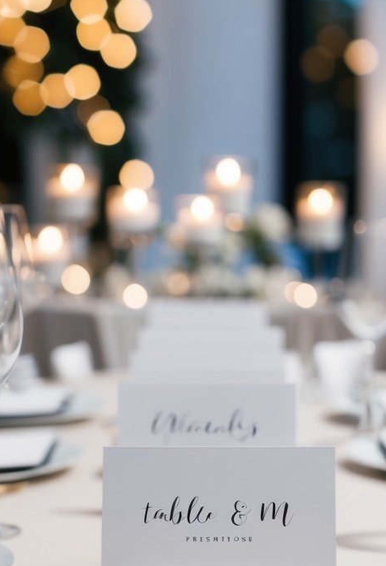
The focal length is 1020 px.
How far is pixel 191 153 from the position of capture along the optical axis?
20.8ft

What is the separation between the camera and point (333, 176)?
5975mm

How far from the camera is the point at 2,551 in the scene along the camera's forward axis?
79 centimetres

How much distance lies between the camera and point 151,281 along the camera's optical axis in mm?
3774

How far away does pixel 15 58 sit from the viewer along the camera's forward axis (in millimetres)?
6834

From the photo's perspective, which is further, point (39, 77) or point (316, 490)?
point (39, 77)

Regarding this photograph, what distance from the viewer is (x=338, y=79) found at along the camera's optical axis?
5.80 metres

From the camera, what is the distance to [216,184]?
3.26 meters

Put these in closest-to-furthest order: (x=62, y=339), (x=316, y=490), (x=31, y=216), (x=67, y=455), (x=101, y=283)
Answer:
(x=316, y=490) → (x=67, y=455) → (x=62, y=339) → (x=101, y=283) → (x=31, y=216)

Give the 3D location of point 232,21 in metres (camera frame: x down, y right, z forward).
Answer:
(-1.63, 0.25, 6.52)

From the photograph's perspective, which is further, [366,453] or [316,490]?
[366,453]

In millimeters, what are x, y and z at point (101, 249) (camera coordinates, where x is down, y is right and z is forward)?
(-215, -588, 6605)

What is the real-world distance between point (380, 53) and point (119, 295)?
5.77 feet

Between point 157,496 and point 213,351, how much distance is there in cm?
49

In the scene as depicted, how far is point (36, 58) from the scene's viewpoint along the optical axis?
6.69 m

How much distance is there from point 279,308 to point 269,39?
3.77 metres

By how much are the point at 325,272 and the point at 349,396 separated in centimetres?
455

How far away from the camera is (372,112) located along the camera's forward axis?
184 inches

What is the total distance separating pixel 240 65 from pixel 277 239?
2.95m

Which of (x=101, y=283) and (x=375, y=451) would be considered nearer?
(x=375, y=451)

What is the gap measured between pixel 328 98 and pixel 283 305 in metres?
2.97

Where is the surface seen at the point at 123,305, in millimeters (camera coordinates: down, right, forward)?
(73, -225, 3326)

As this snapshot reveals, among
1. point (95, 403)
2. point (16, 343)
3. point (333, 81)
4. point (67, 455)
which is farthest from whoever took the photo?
point (333, 81)
